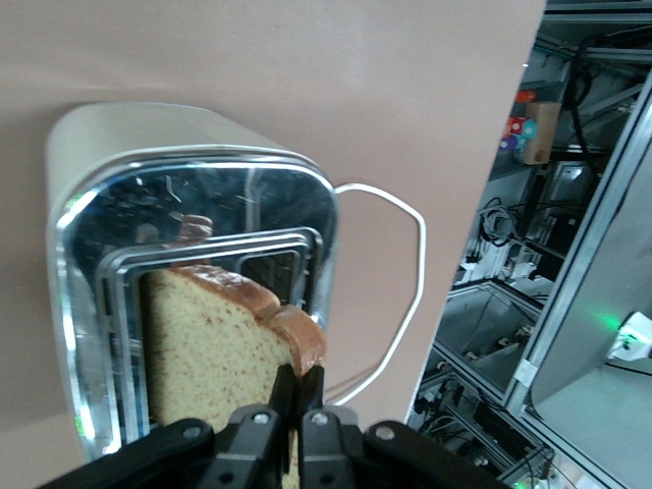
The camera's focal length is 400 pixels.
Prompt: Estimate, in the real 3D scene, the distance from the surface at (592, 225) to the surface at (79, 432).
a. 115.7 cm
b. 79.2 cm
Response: a.

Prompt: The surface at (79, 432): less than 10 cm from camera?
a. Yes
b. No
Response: b.

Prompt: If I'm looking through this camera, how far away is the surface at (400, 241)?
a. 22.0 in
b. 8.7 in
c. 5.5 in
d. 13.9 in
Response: a.

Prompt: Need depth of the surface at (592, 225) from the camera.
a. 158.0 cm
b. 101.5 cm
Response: b.

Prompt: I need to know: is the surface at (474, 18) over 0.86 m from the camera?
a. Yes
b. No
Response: b.

